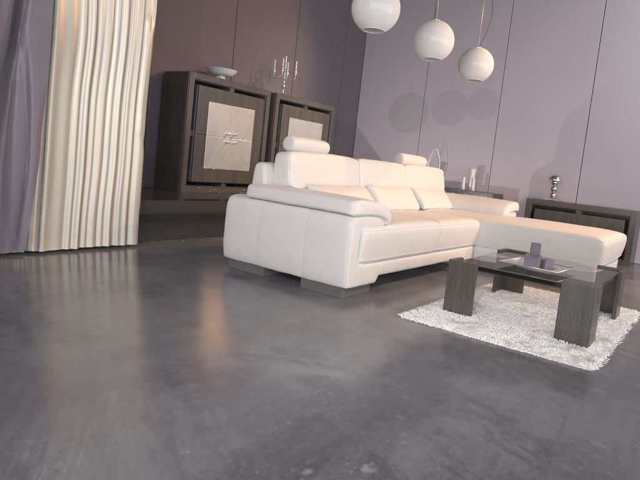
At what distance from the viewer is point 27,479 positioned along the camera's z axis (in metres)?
1.14

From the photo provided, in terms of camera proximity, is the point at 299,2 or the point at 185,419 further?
the point at 299,2

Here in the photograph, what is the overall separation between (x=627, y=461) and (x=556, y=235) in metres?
2.68

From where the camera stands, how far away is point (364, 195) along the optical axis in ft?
12.7

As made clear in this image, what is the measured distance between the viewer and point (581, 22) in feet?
20.0

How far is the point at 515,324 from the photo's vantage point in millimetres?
2742

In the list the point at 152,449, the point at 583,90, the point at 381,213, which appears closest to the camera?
the point at 152,449

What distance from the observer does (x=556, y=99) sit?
624 centimetres

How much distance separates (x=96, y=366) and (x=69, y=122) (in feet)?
6.58

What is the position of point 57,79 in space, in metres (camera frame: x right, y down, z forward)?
(-1.50, -0.76, 3.17)

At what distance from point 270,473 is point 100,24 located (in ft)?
9.78

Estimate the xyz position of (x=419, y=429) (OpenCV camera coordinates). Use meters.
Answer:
(0.28, 0.60, 1.54)

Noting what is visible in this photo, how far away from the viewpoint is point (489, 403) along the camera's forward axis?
5.82ft

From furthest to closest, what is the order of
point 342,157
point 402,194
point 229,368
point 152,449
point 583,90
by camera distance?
point 583,90, point 402,194, point 342,157, point 229,368, point 152,449

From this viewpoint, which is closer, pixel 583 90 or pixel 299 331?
pixel 299 331

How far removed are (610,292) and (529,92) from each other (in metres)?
3.78

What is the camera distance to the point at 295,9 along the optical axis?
6.45 m

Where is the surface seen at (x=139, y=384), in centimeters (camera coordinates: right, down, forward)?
(-53, 51, 164)

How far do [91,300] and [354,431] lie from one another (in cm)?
145

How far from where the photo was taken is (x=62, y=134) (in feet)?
10.6

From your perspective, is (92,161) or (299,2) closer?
(92,161)

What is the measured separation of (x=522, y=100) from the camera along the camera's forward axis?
21.2ft

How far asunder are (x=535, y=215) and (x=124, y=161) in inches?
171
